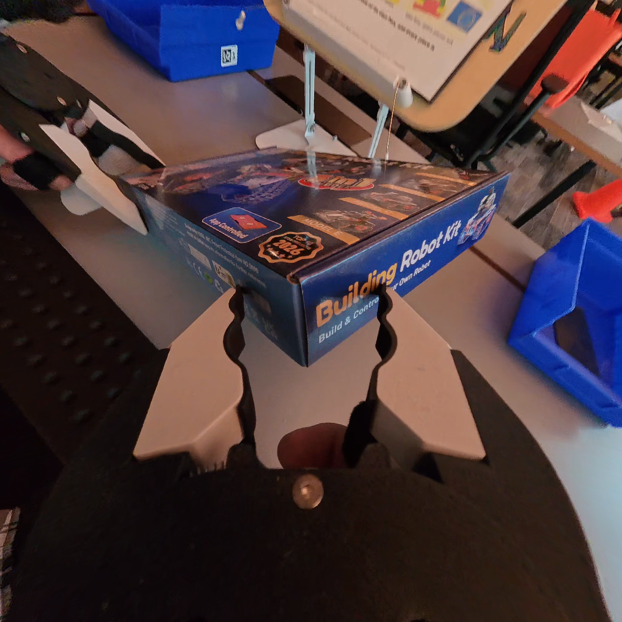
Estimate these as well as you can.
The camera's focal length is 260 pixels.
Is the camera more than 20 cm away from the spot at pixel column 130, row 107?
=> Yes
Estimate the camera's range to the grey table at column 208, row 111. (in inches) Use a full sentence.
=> Measured from the camera, the grey table at column 208, row 111 is 18.7 in away.
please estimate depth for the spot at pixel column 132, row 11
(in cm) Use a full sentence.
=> The estimated depth of the spot at pixel column 132, row 11 from the camera is 51.7 cm.
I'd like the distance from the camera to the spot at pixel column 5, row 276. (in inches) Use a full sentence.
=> The spot at pixel column 5, row 276 is at a depth of 9.6 in.
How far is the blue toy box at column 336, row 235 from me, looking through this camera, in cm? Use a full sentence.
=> From where the picture was taken, the blue toy box at column 336, row 235 is about 13.1 cm away.
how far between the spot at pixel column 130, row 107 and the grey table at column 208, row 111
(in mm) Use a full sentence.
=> The vector from the spot at pixel column 130, row 107 to the grey table at column 208, row 111 has a length of 123 mm.
